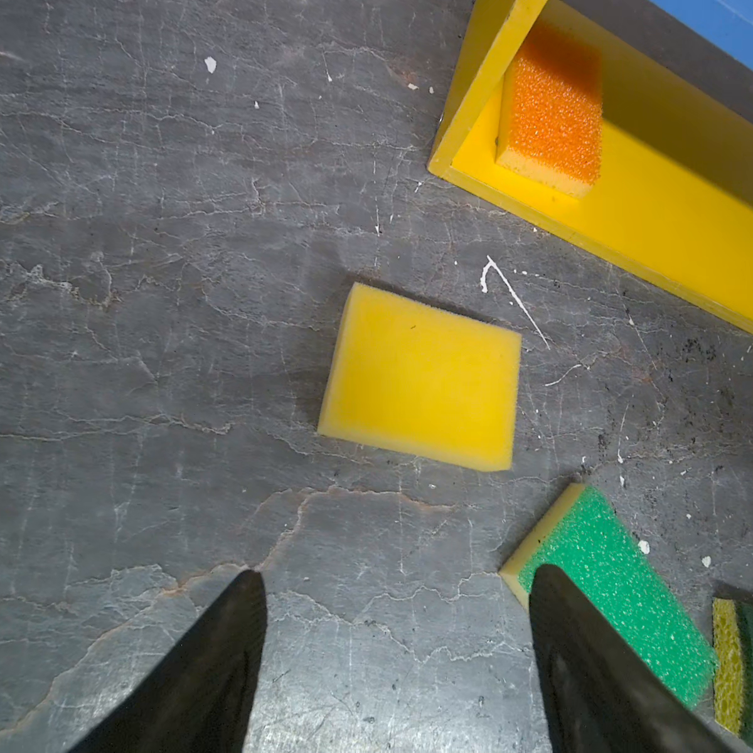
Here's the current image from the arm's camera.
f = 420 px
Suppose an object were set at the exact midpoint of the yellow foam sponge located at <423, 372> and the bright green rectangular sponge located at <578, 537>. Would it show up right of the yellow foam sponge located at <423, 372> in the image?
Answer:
Yes.
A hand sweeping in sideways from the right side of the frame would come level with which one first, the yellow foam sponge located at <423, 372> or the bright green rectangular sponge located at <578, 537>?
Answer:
The bright green rectangular sponge.
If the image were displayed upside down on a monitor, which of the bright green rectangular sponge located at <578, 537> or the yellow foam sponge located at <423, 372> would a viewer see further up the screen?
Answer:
The bright green rectangular sponge.
